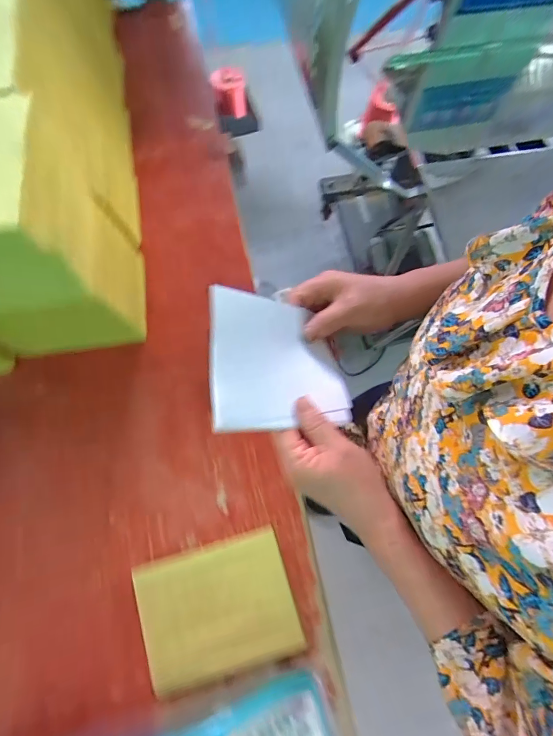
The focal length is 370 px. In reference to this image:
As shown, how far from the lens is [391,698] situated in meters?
0.995

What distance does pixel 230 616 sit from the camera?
390 mm

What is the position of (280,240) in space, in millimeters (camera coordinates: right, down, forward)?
(17, -542, 1563)

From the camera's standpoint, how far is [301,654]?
380 millimetres

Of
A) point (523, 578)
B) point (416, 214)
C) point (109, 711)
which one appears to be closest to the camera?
point (523, 578)

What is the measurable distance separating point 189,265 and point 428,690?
127.0cm

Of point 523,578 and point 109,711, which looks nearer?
point 523,578

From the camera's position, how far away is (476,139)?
3.489 ft

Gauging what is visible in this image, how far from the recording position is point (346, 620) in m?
1.097

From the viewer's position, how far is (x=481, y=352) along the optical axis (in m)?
0.232

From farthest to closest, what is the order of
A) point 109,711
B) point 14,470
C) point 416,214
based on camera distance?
point 416,214, point 14,470, point 109,711

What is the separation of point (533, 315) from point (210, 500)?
0.364 meters

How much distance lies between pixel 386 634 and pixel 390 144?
54.60 inches

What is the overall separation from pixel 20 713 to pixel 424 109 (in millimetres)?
1294

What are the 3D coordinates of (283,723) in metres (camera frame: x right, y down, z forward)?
(0.006, 0.321, 0.331)

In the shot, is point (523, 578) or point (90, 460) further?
point (90, 460)

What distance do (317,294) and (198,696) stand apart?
417 mm

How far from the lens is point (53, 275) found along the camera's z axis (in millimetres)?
319

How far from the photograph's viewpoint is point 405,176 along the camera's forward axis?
1.376 m

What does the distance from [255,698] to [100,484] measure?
0.271 meters

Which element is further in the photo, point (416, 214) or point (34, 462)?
point (416, 214)

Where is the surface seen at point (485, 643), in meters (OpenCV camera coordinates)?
(0.149, 0.196, 0.261)

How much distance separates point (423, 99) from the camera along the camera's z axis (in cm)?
88.8
